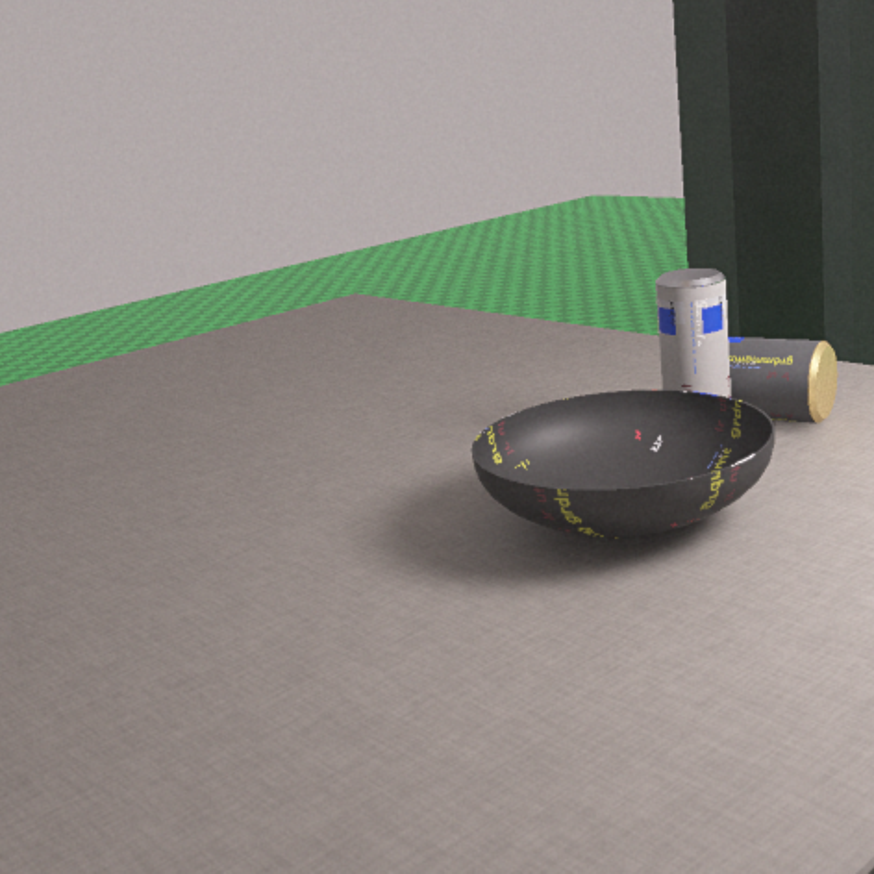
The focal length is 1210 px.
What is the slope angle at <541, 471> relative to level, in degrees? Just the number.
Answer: 33
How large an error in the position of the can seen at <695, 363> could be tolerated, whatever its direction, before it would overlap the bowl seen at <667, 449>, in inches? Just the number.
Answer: 1.2
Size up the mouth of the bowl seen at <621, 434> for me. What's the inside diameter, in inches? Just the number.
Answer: 7.9
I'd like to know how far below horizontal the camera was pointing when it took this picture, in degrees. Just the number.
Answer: 18
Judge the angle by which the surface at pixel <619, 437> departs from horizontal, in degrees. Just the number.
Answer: 42
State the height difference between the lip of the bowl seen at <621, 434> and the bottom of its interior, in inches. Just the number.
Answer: 2.2
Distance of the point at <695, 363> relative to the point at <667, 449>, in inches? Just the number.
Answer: 2.9
